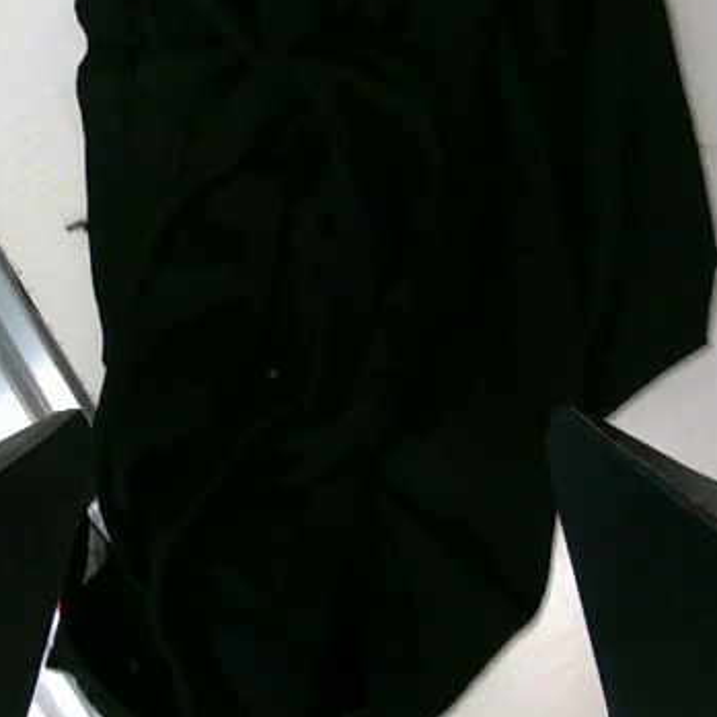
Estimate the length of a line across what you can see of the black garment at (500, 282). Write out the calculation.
Actual span ≈ 19.7 cm
Endpoints: (105, 330), (715, 256)
Span in pixels = √((715 - 105)² + (330 - 256)²) = 614 px
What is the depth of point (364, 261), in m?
0.224
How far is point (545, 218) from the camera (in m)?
0.229
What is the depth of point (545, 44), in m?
0.232
